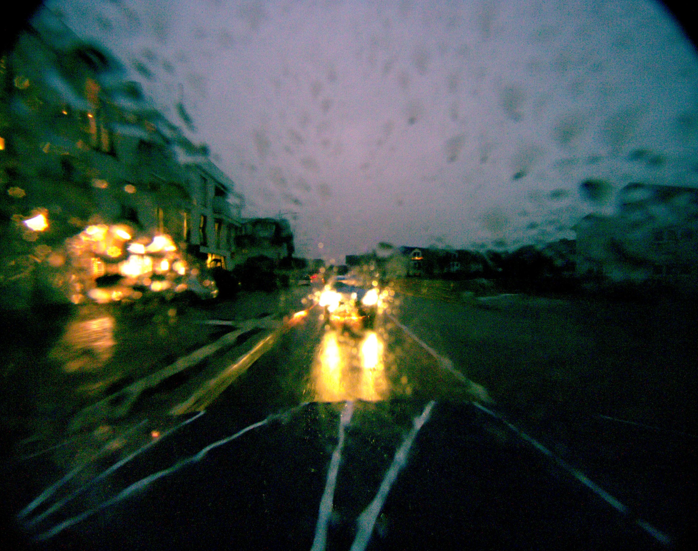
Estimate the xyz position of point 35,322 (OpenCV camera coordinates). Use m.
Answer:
(-8.88, 1.26, 6.92)

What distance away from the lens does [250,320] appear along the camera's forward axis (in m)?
8.30

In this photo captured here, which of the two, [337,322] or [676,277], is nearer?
[337,322]

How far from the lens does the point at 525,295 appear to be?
1511 cm

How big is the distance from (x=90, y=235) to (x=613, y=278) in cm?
3829

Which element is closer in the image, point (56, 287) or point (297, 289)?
point (56, 287)

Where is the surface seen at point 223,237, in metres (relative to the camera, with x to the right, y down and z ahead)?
(-12.05, -3.83, 23.35)

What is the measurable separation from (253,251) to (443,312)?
1278 inches

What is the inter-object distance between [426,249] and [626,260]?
40.7 meters

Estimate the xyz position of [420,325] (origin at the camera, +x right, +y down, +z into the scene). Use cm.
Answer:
(232, 156, 811)

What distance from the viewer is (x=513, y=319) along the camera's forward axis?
348 inches

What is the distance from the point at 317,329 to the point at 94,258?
11.5m

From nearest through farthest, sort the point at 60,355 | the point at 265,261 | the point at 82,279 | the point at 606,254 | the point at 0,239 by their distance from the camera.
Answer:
the point at 60,355 < the point at 0,239 < the point at 82,279 < the point at 606,254 < the point at 265,261

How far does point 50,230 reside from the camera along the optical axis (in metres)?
7.52

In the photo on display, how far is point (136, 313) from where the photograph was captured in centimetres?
869

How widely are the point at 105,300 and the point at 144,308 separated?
1.46 metres

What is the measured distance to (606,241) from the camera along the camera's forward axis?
24.0 m

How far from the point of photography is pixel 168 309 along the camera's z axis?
983cm

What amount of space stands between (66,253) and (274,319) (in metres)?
8.60

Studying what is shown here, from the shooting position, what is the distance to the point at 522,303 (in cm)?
1201

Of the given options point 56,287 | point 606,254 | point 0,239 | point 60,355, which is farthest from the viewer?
point 606,254

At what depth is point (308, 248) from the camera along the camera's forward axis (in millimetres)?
46916

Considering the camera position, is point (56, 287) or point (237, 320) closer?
point (237, 320)
